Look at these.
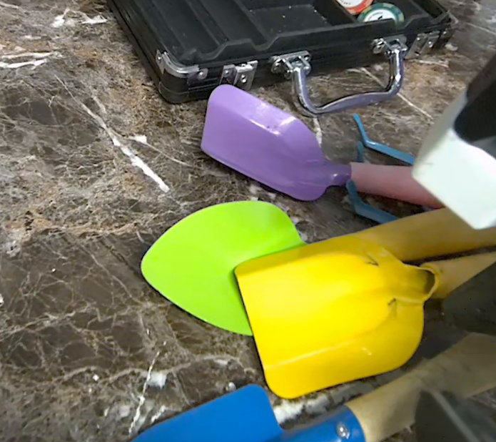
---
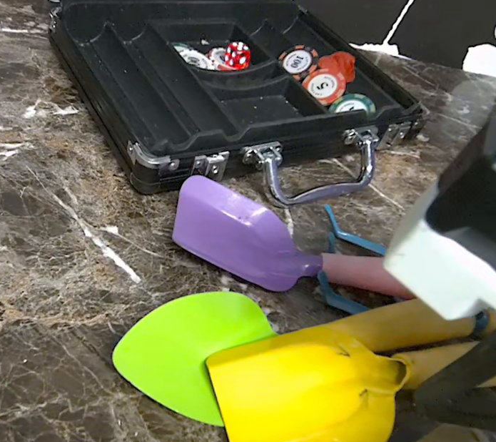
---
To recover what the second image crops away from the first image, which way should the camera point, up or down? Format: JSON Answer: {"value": "down"}
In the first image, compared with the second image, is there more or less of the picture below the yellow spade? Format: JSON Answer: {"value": "more"}
